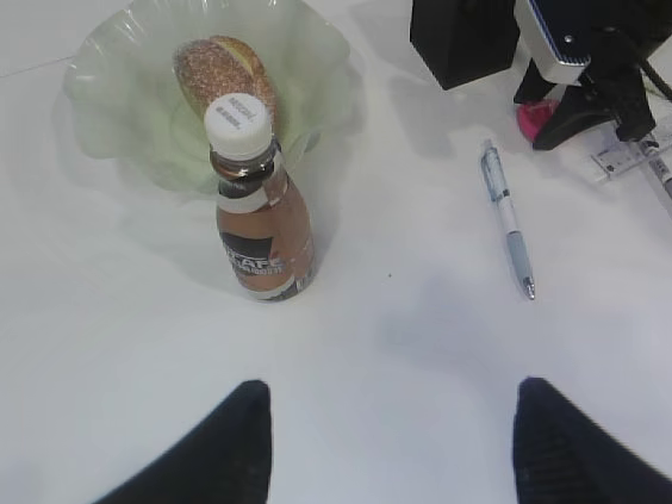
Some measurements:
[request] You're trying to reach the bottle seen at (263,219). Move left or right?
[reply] left
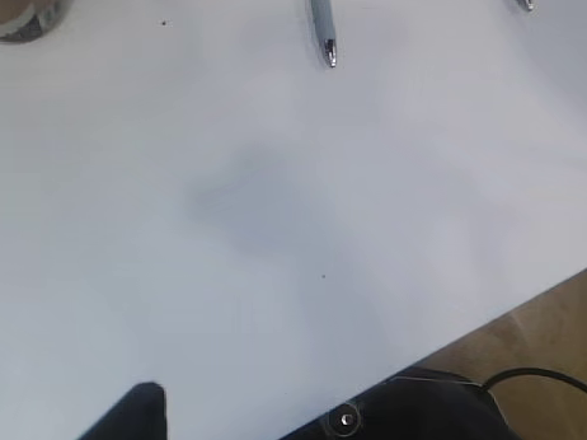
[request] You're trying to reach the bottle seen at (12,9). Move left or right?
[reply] left
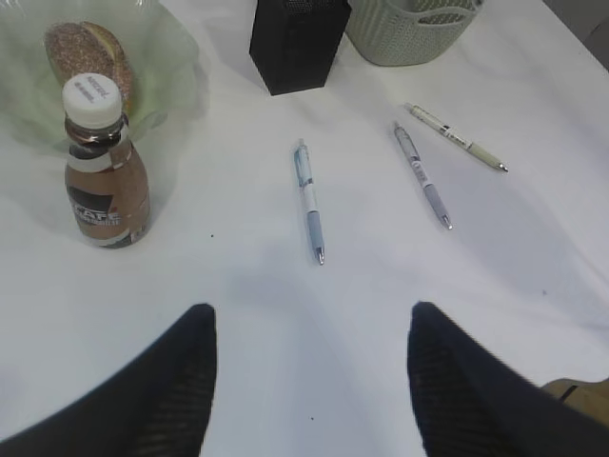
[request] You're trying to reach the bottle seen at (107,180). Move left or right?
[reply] left
